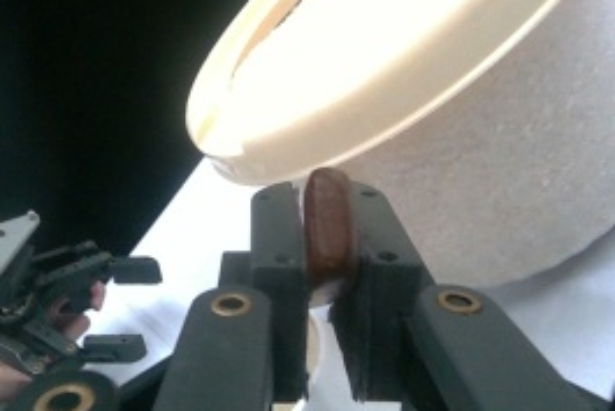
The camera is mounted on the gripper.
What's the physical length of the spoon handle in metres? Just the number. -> 0.024
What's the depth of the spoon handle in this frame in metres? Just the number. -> 0.086
